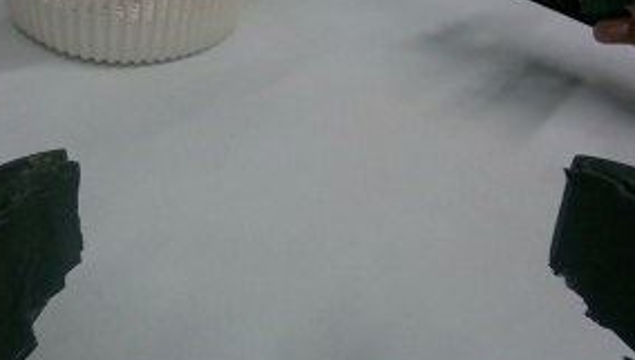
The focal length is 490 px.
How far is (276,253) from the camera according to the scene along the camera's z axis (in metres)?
0.20

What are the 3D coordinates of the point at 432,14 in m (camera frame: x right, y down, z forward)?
(0.107, -0.155, 0.459)

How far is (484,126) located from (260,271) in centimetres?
20.1

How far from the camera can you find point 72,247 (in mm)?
79

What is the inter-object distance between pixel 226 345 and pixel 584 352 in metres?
0.15

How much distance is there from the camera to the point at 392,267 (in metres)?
0.21

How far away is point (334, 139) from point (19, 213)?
0.704 feet

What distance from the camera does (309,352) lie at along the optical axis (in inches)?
6.88

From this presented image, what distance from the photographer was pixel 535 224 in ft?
0.87

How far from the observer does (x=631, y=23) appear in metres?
0.38

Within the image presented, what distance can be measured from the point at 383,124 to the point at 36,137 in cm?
18.9

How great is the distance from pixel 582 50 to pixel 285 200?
1.310ft

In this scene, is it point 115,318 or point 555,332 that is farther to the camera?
point 555,332

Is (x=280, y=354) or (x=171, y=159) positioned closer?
(x=280, y=354)

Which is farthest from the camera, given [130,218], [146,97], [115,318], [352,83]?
[352,83]

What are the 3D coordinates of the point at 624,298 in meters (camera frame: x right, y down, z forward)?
(0.046, 0.018, 0.079)

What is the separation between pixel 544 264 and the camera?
24.4cm

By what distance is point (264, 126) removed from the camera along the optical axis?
26.2cm

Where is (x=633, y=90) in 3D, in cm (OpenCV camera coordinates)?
(27.2, -7.8, 44.3)

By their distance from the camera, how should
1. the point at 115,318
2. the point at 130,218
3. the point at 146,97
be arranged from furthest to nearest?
the point at 146,97 > the point at 130,218 > the point at 115,318

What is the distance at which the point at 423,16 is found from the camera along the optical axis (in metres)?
0.45

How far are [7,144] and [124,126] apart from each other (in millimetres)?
52
